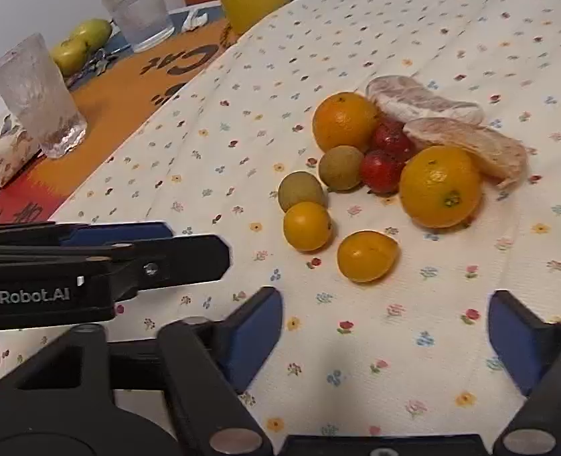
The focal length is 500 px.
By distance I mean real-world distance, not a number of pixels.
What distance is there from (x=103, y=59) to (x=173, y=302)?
1.896 feet

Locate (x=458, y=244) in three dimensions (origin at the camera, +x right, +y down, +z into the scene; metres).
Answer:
(0.083, 0.008, 0.223)

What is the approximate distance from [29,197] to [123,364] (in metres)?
0.460

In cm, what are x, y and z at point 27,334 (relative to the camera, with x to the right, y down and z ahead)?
(-18.1, 7.7, 31.5)

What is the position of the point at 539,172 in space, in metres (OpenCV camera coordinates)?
(0.131, -0.027, 0.229)

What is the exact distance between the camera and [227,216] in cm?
30.9

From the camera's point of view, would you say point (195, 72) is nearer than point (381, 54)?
No

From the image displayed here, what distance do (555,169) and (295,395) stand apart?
0.169 metres

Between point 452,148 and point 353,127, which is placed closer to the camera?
point 452,148

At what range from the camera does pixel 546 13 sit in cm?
33.9

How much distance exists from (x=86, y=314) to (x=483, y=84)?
0.272 metres

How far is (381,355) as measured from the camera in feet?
0.659

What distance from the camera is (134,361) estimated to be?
89mm

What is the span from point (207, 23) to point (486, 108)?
48.0 cm

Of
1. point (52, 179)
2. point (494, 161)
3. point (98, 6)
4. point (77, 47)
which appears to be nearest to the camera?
point (494, 161)

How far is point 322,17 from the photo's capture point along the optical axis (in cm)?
48.2

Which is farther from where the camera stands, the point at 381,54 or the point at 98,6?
the point at 98,6

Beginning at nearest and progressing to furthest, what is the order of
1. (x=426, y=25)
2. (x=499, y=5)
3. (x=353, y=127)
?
(x=353, y=127) → (x=499, y=5) → (x=426, y=25)

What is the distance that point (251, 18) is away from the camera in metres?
0.528

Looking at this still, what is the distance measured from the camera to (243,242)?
11.28 inches

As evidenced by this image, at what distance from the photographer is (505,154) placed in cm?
21.5

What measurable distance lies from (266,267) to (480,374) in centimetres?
12.7

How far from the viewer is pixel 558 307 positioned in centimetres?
17.5
